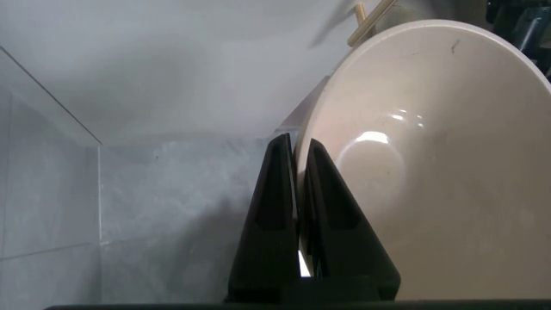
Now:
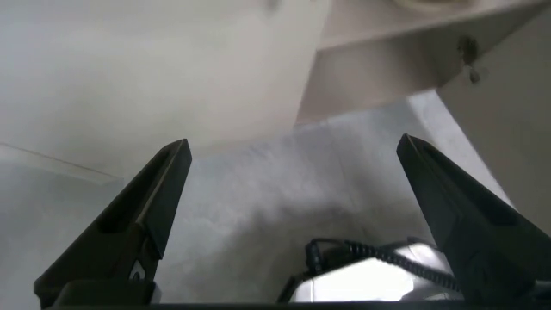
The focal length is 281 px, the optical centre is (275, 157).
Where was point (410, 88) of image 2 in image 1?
hidden
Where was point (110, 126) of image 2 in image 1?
[153, 97]
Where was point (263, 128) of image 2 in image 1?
[253, 127]
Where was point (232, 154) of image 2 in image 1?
[209, 144]
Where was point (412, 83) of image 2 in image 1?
hidden
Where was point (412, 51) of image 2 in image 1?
hidden
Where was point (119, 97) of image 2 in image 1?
[182, 78]
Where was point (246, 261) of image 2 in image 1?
[208, 243]
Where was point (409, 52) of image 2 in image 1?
hidden
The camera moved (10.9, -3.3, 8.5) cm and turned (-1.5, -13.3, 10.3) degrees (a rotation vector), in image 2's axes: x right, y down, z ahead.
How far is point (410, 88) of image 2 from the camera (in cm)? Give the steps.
Match in image 1: hidden, so can't triangulate
Estimated depth ≈ 66.6 cm
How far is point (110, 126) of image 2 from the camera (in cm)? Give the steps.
Match in image 1: (153, 97)
Lens distortion: small
Corrected for the turn = (153, 97) rotated by (1.5, 13.3, -10.3) degrees = (215, 110)
Shift in x = 215 − 110 = 105 px
Pixels from centre = 215 − 275 = -60 px
Depth = (focal length × move right − pixels from centre × move ahead) ÷ shift = (281 × 10.9 − (-60) × 8.5) ÷ 105 = (3062.9 − (-510)) ÷ 105 = 3572.9 ÷ 105 = 34.0 cm
